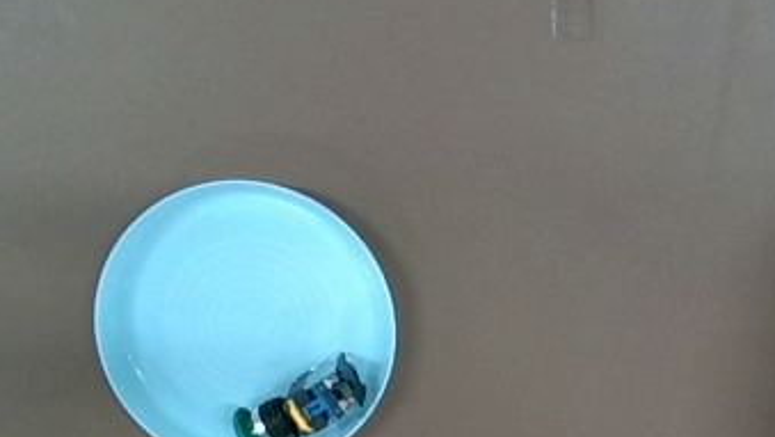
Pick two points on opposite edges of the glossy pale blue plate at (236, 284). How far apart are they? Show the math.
Actual size: about 18.5 cm
Edge pixels: (94, 327), (394, 327)
Apparent size = 394 - 94 = 300 px
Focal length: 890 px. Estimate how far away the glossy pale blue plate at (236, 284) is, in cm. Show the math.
Distance = focal length * actual size / apparent size = 890 * 18.5 / 300 = 54.9 cm
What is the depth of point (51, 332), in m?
0.569
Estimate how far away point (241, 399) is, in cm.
57.6
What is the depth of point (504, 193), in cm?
54.4
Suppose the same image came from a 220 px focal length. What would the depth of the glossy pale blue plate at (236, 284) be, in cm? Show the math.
Distance = focal length * actual size / apparent size = 220 * 18.5 / 300 = 13.6 cm
